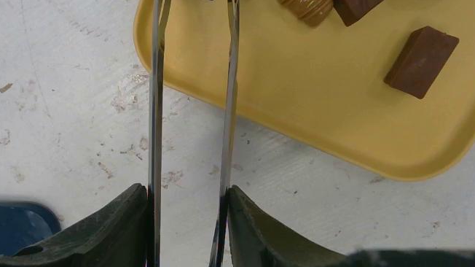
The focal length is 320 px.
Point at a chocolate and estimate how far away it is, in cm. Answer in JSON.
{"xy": [431, 44], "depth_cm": 17.4}
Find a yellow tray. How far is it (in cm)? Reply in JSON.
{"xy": [315, 93], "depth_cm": 20.5}
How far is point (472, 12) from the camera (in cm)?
18.0
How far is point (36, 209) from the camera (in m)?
0.257
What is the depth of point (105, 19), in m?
0.211
